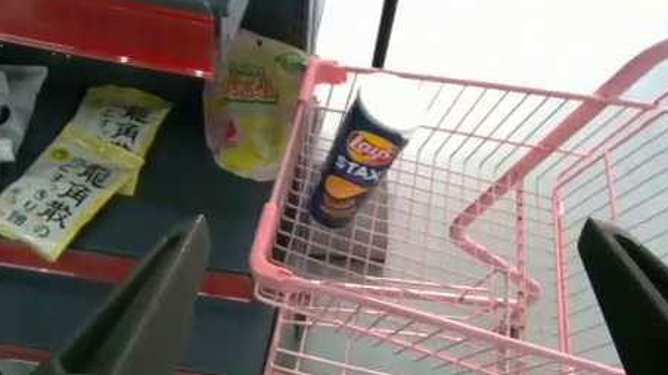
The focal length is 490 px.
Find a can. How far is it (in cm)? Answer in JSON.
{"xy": [378, 124], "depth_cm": 44.7}
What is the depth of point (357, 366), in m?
1.105
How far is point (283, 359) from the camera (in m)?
1.076
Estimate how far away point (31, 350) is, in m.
0.962
